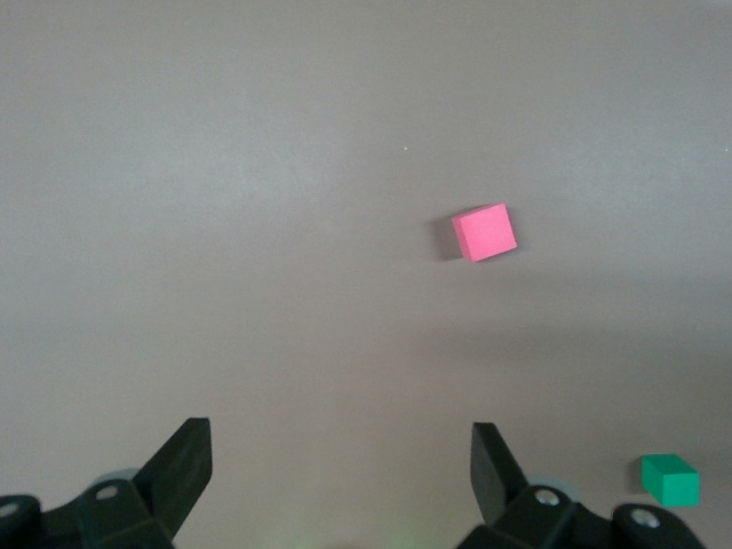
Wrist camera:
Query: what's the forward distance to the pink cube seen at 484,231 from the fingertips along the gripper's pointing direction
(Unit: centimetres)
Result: Approximately 40.9 cm
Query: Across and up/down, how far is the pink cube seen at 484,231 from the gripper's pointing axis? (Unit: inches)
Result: Right: 6.1 in, then up: 3.4 in
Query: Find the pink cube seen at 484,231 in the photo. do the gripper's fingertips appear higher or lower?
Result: Lower
